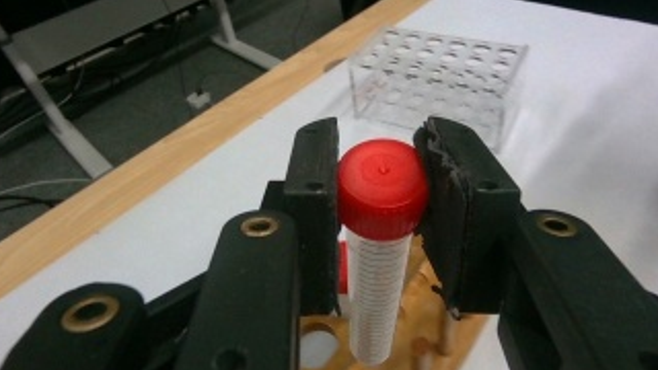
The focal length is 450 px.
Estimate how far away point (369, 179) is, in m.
0.090
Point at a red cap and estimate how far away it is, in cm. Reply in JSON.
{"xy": [383, 179], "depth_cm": 9.0}
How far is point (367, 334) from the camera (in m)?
0.140
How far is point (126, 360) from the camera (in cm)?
5.4
